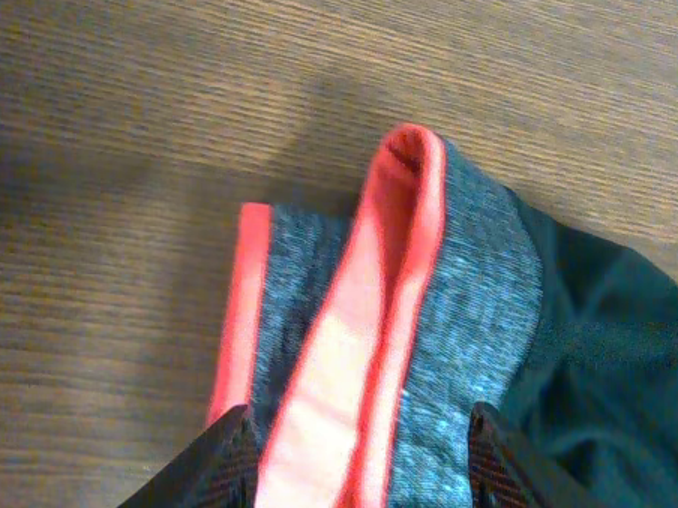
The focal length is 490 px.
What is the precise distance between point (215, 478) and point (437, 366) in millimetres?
93

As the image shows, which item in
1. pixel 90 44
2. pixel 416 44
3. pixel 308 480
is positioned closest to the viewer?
pixel 308 480

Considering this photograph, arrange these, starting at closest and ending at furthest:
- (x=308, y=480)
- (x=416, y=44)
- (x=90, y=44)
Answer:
(x=308, y=480) → (x=90, y=44) → (x=416, y=44)

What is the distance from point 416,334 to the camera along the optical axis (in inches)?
5.80

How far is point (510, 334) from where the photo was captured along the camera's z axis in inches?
6.23

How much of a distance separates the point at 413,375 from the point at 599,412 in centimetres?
8.2

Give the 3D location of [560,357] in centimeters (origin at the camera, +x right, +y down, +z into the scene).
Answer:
(8.2, 3.8, 17.4)

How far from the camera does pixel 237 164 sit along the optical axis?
172 mm

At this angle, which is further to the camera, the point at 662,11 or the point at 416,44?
the point at 662,11

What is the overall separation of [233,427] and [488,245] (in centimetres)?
10.3

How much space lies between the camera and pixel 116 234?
0.16 metres

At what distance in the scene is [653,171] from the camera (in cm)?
20.4

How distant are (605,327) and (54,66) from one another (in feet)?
0.70

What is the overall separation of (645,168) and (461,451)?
0.15 metres

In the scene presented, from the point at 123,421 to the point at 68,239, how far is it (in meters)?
0.06

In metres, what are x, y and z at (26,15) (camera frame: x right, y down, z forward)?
(-0.102, -0.078, 0.164)

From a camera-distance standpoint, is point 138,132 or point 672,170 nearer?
point 138,132

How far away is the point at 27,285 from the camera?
15.8cm

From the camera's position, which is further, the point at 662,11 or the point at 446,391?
the point at 662,11

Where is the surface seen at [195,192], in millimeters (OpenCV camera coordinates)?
(-49, -21, 169)

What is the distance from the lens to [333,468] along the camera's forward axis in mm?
144

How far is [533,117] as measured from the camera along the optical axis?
195 mm

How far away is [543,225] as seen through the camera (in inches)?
7.22
